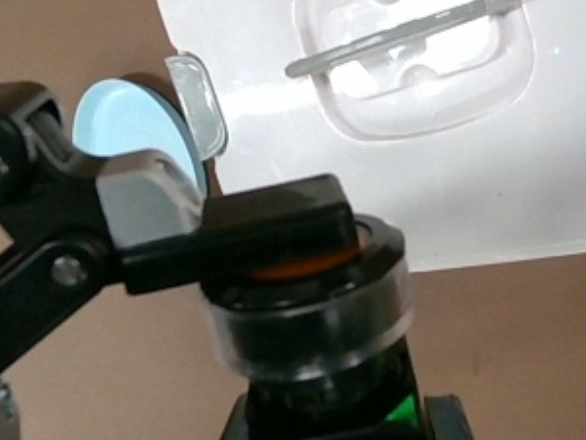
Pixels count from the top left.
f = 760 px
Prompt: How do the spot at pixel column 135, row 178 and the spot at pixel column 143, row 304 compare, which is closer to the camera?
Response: spot at pixel column 135, row 178

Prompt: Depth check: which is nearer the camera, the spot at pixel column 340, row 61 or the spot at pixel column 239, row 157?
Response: spot at pixel column 340, row 61

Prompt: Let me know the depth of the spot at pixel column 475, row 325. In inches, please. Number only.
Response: 22.6

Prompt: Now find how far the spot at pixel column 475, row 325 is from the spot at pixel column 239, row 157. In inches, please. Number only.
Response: 9.6

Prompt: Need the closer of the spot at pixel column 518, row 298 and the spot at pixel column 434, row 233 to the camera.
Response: spot at pixel column 434, row 233

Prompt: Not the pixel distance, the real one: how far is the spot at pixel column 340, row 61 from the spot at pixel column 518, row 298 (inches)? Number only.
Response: 10.1

